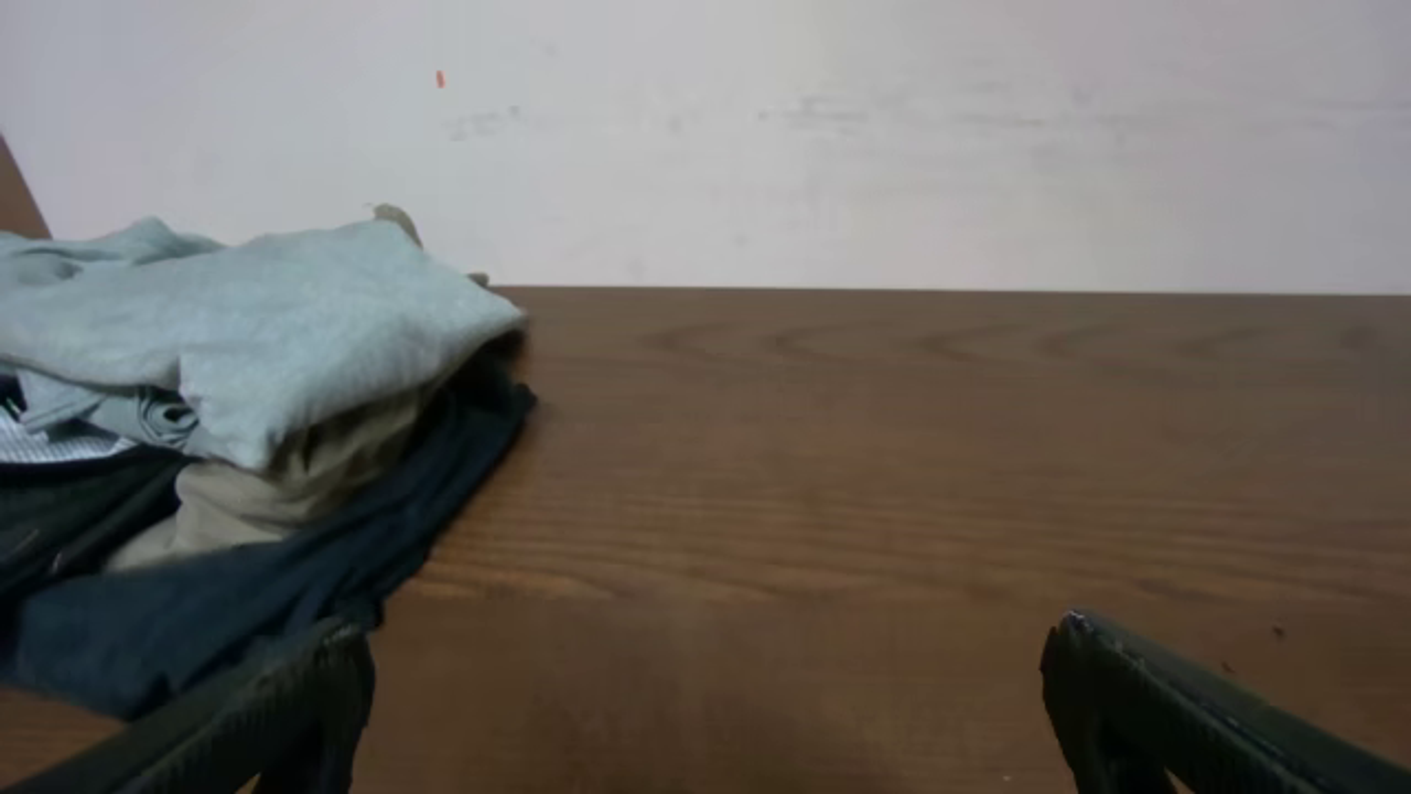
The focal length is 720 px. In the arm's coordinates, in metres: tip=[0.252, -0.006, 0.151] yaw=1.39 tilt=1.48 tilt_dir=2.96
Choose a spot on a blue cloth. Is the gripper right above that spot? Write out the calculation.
Blue cloth: at (120, 638)
Spot straight below the gripper: below the image
Gap right in the image ~ -0.205 m
Gap up in the image ~ 0.106 m
Image right, in the arm's axes = (cos(yaw), sin(yaw)) = (cos(1.39), sin(1.39)) = (0.180, 0.984)
Image up, in the arm's axes = (-sin(yaw), cos(yaw)) = (-0.984, 0.180)
Move = gap right * image right + gap up * image up = -0.205 * (0.180, 0.984) + 0.106 * (-0.984, 0.180) = (-0.141, -0.183) m
New position = tip + move = (0.252, -0.006) + (-0.141, -0.183) = (0.111, -0.189) m
Distance to move = sqrt((-0.141)**2 + (-0.183)**2) = 0.231 m
Lined up (within 0.02 m)? 0.231 >= 0.02, so no
